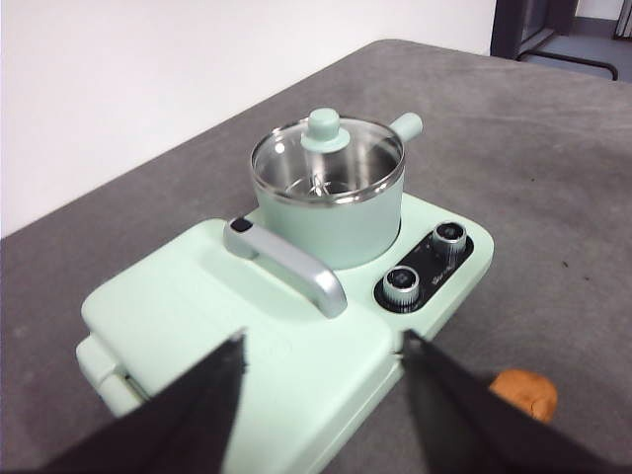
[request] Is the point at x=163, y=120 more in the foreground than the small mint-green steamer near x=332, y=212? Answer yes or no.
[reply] no
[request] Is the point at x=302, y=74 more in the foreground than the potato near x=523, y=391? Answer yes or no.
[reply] no
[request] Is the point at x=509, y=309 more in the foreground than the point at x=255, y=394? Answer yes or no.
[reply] no
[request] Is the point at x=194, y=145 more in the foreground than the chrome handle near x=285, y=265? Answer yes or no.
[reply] no
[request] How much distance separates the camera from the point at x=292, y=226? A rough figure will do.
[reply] 43 centimeters
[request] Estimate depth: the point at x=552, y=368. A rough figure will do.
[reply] 42 centimeters
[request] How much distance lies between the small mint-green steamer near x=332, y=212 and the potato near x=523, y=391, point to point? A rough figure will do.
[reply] 22 centimeters
